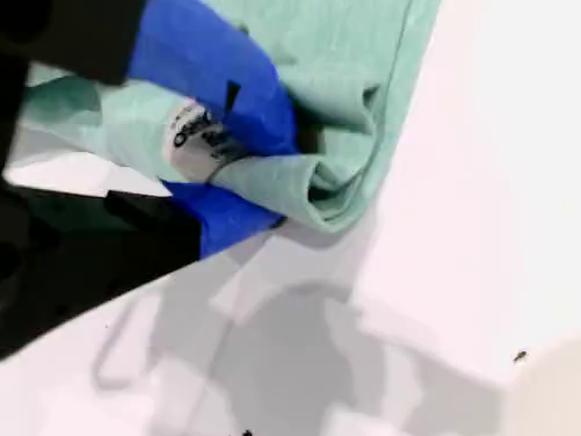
**Question:** I'd like the distance from the camera to the spot at (372, 415). A rough figure will do.
**Answer:** ~10 centimeters

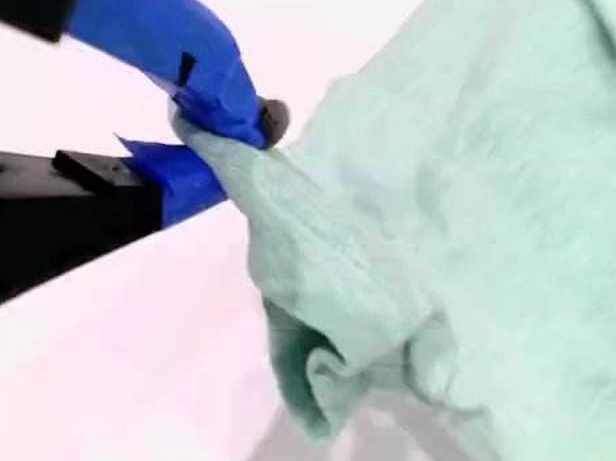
**Question:** I'd like the distance from the camera to the spot at (90, 416). A rough figure will do.
**Answer:** ~23 centimeters

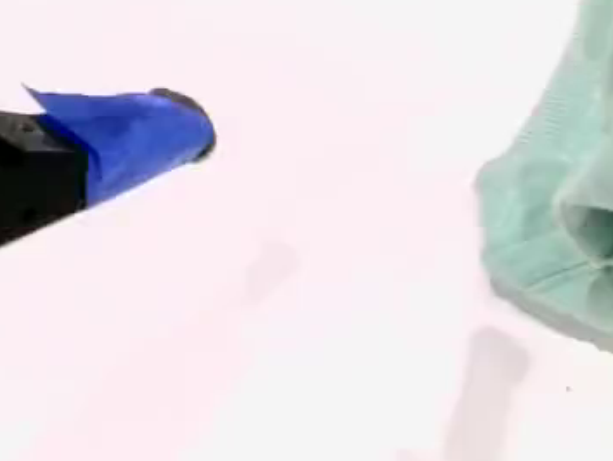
**Question:** I'd like the distance from the camera to the spot at (78, 236). A rough figure will do.
**Answer:** ~29 centimeters

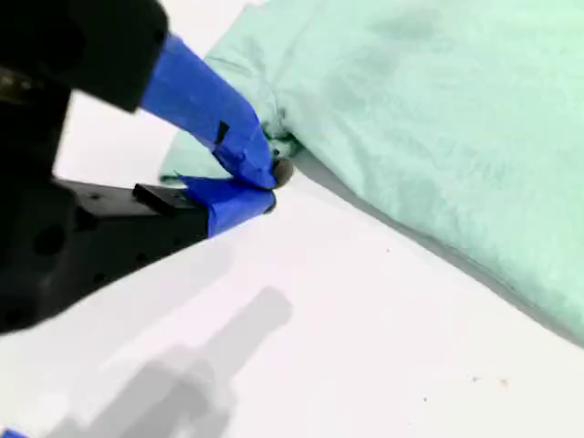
**Question:** I'd like the distance from the camera to the spot at (26, 396). A rough figure will do.
**Answer:** ~17 centimeters

